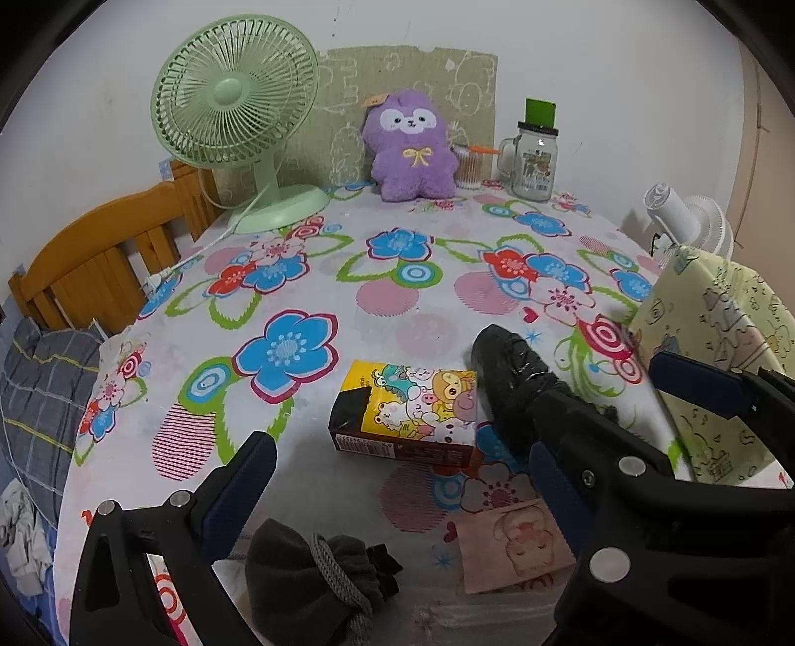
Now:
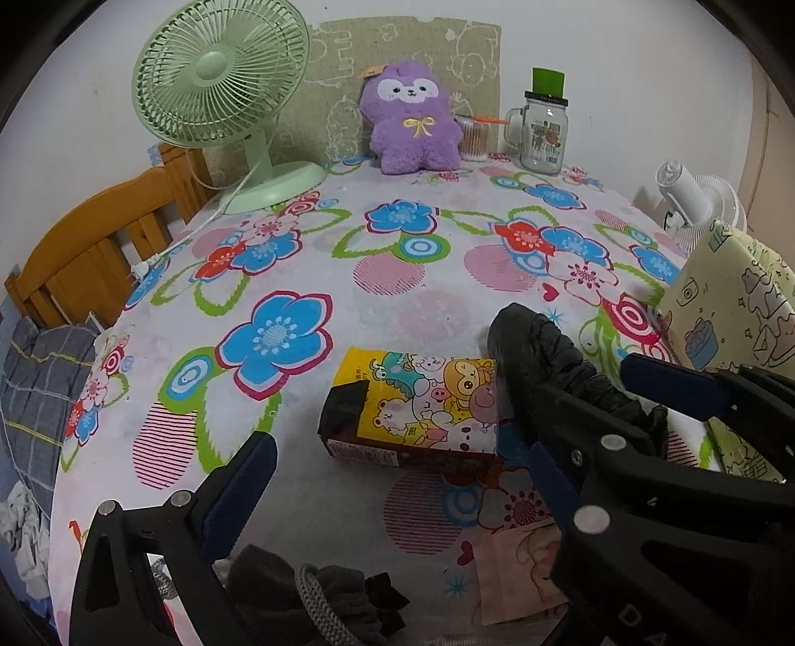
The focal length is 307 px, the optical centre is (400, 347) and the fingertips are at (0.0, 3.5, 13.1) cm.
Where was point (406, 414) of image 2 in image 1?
[401, 414]
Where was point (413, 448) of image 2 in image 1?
[407, 440]
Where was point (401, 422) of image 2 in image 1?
[397, 420]
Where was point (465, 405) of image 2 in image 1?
[450, 407]
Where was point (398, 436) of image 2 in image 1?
[395, 431]
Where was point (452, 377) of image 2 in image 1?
[440, 385]
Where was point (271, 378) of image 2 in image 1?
[284, 385]
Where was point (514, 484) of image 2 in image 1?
[491, 476]
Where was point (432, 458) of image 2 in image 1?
[422, 450]
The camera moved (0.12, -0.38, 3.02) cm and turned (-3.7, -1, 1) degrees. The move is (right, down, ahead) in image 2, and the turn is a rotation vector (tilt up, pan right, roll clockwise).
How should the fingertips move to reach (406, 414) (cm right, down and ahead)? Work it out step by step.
Same point in image 1: (401, 414)
Lens distortion: small
With the camera's turn undone = (401, 414) rotated by (3.7, 1, -1) degrees = (407, 393)
Shift in y = 393 - 414 = -21 px
Pixels from centre = 393 - 347 = 46 px
Depth = (focal length * move down - pixels from centre * move ahead) / shift = (307 * (-0.38) - 46 * 3.02) / (-21) = (-116.66 - 138.92) / (-21) = -255.58 / (-21) = 12.2 cm
Right of the camera = (x - centre x) * depth / focal length = (406 - 400) * 12.2 / 307 = 0.2 cm
Down from the camera = (y - centre y) * depth / focal length = (414 - 347) * 12.2 / 307 = 2.7 cm
From the fingertips = (right, down, depth) - fingertips = (0.2, 2.7, 12.2) - (0.0, 3.5, 13.1) = (0.2, -0.8, -0.9) cm
Between the fingers? yes
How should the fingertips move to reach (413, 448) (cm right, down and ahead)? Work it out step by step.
Same point in image 1: (407, 440)
Lens distortion: small
With the camera's turn undone = (407, 440) rotated by (3.7, 1, -1) degrees = (414, 419)
Shift in y = 419 - 448 = -29 px
Pixels from centre = 419 - 347 = 72 px
Depth = (focal length * move down - pixels from centre * move ahead) / shift = (307 * (-0.38) - 72 * 3.02) / (-29) = (-116.66 - 217.44) / (-29) = -334.1 / (-29) = 11.5 cm
Right of the camera = (x - centre x) * depth / focal length = (413 - 400) * 11.5 / 307 = 0.5 cm
Down from the camera = (y - centre y) * depth / focal length = (448 - 347) * 11.5 / 307 = 3.8 cm
From the fingertips = (right, down, depth) - fingertips = (0.5, 3.8, 11.5) - (0.0, 3.5, 13.1) = (0.5, 0.3, -1.6) cm
Between the fingers? yes
